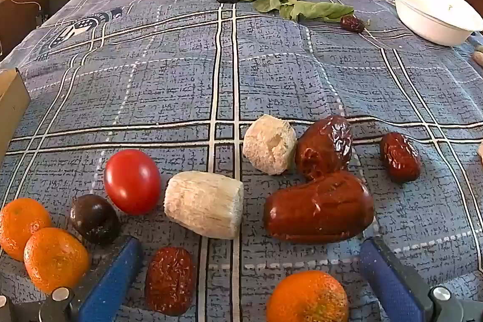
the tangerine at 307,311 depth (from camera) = 7.3 centimetres
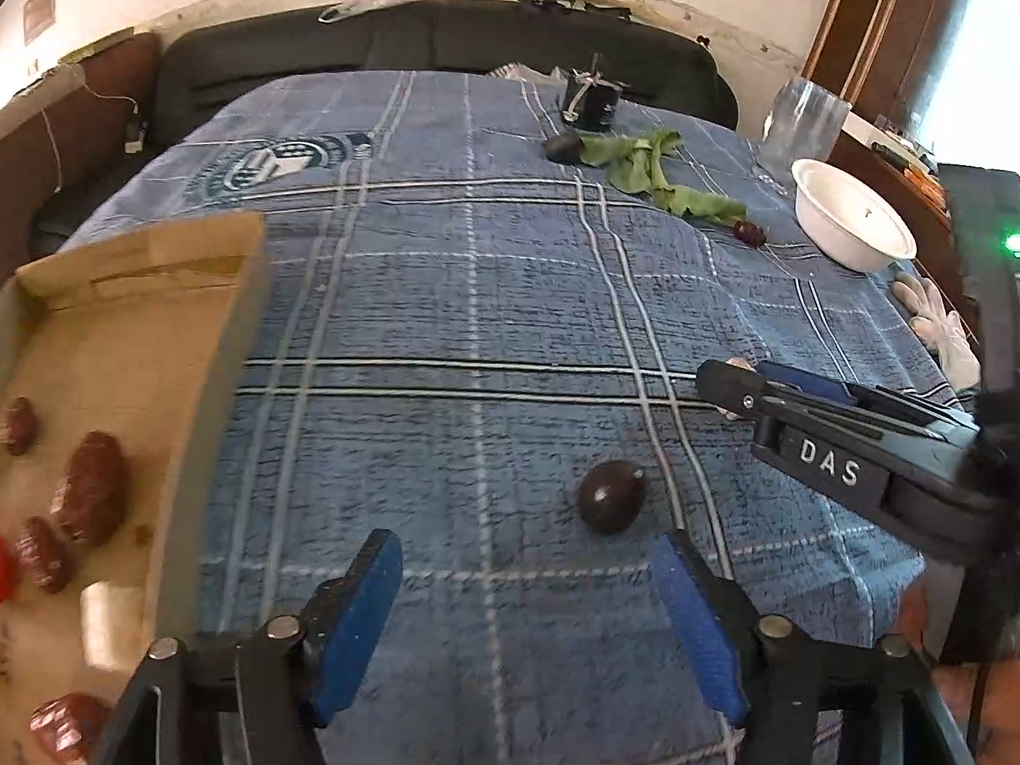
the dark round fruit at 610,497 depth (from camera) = 13.7 centimetres
